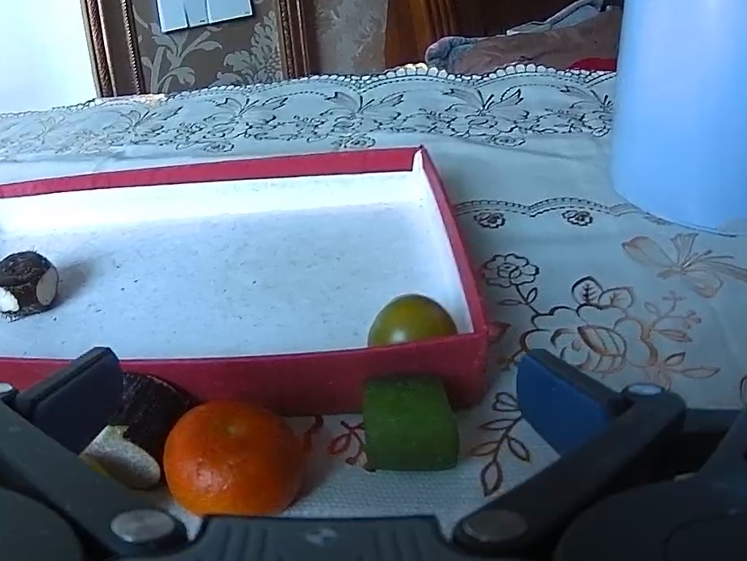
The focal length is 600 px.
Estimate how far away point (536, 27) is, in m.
1.361
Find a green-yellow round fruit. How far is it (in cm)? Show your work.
Position in the image: (406, 320)
Endpoints: (373, 323), (448, 312)
Size in the image = sqrt((448 - 373)^2 + (323 - 312)^2) = 76 px
Actual size ≈ 2.8 cm
Depth = focal length * actual size / size in the image = 600 * 2.8 / 76 = 22.1 cm
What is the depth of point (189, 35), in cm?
101.2
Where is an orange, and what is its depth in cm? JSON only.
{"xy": [231, 458], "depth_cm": 16.7}
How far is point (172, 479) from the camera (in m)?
0.171
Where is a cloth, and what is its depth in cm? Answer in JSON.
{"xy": [590, 261], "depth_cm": 29.0}
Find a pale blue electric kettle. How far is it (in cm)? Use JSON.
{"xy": [724, 94], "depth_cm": 28.1}
